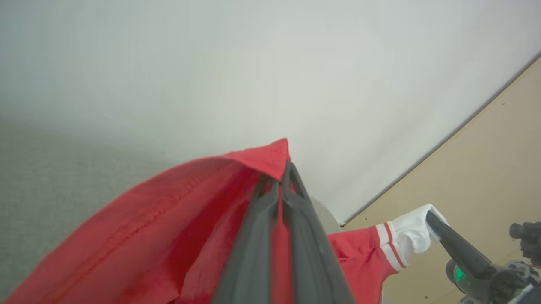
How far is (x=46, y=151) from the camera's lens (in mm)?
250

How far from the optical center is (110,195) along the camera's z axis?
266 millimetres

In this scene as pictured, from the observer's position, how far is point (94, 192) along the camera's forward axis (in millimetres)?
257

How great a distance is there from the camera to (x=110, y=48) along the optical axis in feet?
1.03

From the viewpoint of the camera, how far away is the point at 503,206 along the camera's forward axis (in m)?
0.67

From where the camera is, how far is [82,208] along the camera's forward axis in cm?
23.2

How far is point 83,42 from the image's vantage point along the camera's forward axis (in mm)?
299

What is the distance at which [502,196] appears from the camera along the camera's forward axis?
2.227 feet
